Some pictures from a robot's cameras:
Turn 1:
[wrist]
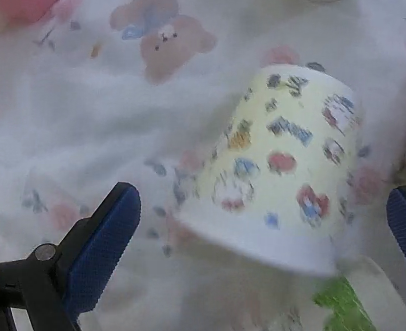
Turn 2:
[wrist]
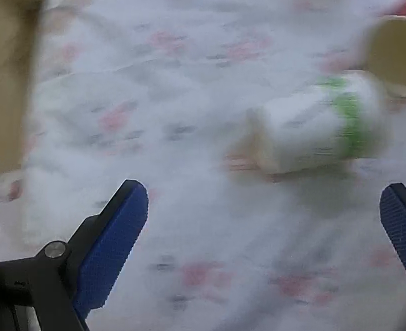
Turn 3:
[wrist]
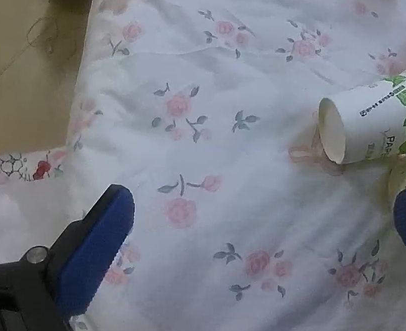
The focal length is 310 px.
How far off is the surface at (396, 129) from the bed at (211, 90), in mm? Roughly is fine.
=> 144 mm
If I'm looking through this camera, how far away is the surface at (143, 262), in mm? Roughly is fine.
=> 194 mm
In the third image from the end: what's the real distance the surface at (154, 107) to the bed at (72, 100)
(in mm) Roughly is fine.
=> 53 mm
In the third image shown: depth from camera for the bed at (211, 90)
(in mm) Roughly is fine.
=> 241 mm
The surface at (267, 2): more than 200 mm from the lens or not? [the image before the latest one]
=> yep
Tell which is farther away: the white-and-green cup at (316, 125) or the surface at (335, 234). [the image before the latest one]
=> the surface at (335, 234)
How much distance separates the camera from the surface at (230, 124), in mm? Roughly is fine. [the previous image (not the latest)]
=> 242 mm
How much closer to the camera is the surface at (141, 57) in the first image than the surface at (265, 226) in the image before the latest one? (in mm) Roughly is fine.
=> 58 mm
